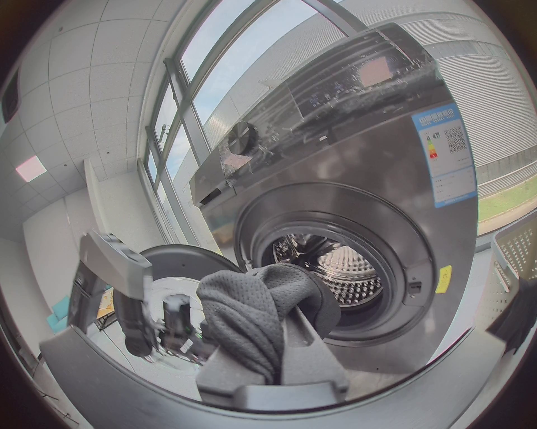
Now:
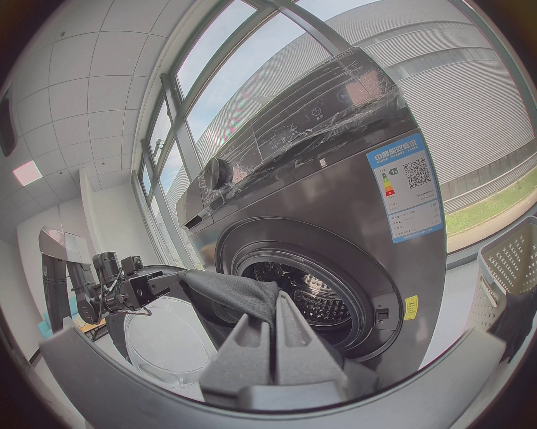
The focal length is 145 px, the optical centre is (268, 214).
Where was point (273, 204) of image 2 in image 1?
[312, 166]
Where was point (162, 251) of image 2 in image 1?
[170, 238]
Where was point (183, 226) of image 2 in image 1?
[198, 203]
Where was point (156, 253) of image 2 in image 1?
[164, 240]
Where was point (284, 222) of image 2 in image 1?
[322, 187]
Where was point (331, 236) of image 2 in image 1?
[374, 200]
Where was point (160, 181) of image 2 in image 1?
[167, 167]
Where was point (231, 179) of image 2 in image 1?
[261, 142]
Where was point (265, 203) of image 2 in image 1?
[301, 166]
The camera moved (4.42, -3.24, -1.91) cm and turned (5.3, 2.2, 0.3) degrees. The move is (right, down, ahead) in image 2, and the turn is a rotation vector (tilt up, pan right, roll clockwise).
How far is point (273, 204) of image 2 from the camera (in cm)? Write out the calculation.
In image 1: (312, 166)
Lens distortion: small
With the camera's turn undone = (312, 166) rotated by (-5.3, -2.2, -0.3) degrees = (305, 181)
Shift in x = 305 − 273 = 32 px
Pixels from centre = 305 − 268 = 37 px
Depth = (focal length × move right − pixels from centre × move ahead) / shift = (145 × 4.42 − 37 × (-1.91)) / 32 = (640.9 − (-70.67)) / 32 = 711.57 / 32 = 22.2 cm
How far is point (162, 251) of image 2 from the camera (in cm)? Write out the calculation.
In image 1: (170, 238)
Lens distortion: too large to triangulate
Depth ≈ 288.8 cm
